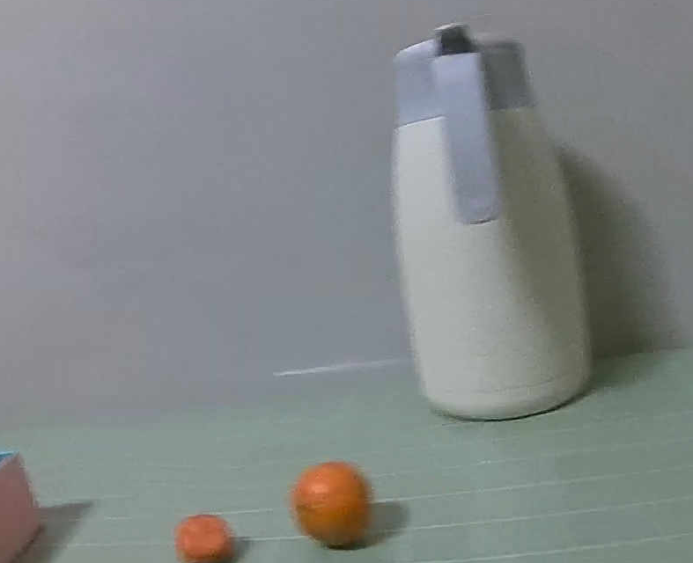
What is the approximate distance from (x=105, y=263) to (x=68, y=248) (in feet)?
0.172

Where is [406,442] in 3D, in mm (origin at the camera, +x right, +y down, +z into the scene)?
(40, 110, 436)

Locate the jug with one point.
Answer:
(501,276)

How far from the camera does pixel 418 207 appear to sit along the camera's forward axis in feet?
1.450

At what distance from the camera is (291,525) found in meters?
0.354

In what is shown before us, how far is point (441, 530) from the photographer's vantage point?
0.313 m

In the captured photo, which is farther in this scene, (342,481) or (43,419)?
(43,419)

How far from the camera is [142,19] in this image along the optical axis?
0.604m

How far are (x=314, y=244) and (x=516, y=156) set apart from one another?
233 millimetres

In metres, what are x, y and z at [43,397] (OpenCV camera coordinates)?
(-0.359, 0.118, 0.704)

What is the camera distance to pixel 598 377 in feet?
1.592

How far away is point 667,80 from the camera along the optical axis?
49.3cm

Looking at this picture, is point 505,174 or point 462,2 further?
point 462,2

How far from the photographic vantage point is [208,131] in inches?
23.75

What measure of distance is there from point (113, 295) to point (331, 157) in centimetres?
26.9

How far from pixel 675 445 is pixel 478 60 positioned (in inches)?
10.36

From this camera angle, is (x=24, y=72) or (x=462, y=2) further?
(x=24, y=72)

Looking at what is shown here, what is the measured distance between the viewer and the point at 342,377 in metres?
0.606
